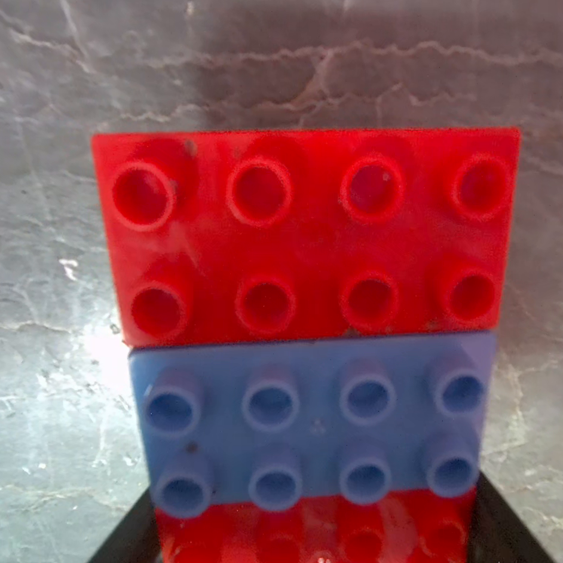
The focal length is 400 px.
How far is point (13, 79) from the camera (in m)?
0.086
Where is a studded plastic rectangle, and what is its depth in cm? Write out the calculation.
Position in the image: (274, 234)
Endpoints: (107, 240), (508, 233)
Apparent size = sqrt((508 - 107)**2 + (240 - 233)**2) = 401 px
Real size ~ 6.3 cm
Distance = focal length * real size / apparent size = 400 * 6.3 / 401 = 6.3 cm
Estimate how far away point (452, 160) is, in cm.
6.2
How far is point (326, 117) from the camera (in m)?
0.094
